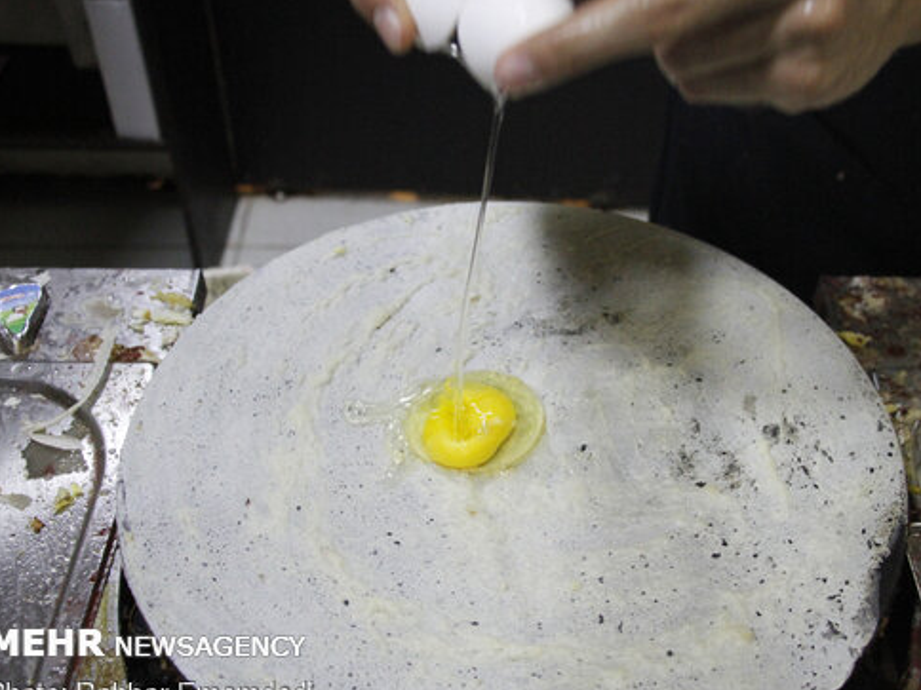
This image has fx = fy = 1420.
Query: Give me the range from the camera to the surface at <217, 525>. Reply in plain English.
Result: Estimated at 573 millimeters.
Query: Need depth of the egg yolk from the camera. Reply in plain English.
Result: 612 millimeters from the camera.
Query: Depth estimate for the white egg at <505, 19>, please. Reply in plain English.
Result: The white egg at <505, 19> sits about 557 millimeters away.
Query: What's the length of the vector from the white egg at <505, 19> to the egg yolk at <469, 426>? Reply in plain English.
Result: Roughly 173 millimeters in a straight line.
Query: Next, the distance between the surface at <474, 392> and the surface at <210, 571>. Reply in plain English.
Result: ~142 millimeters
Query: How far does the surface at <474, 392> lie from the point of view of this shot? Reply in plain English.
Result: 633 millimeters or so.
